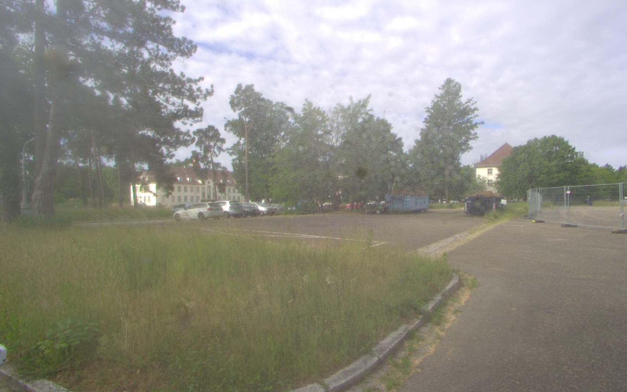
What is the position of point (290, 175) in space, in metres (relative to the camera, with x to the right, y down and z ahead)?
(-2.06, -1.85, 34.17)

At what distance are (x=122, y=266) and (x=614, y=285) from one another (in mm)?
8400

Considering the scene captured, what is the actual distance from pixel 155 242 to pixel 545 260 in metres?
8.83

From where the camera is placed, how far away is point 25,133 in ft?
141

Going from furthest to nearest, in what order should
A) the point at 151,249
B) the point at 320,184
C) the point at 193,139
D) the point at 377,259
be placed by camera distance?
the point at 320,184
the point at 193,139
the point at 377,259
the point at 151,249

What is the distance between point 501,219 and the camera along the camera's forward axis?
25325mm

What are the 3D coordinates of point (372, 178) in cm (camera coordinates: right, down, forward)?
(564, -159, 3488)

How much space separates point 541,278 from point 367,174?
28592 mm

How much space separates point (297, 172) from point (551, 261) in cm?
2557

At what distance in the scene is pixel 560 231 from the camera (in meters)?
16.1

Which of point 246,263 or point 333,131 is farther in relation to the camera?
point 333,131

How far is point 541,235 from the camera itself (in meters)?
14.5

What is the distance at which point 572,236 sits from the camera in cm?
1384

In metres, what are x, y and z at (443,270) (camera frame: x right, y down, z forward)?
(2.45, 1.33, 6.74)

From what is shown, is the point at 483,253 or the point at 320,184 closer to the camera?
the point at 483,253

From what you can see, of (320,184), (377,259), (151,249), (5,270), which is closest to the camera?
(5,270)

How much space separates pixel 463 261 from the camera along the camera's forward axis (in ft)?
28.8

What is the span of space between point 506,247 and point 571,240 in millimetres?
3641

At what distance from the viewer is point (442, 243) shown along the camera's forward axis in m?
13.2

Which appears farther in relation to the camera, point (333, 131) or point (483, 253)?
point (333, 131)

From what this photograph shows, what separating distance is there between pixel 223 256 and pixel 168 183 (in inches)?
1641

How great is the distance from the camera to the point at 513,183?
219 ft

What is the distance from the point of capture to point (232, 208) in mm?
31940
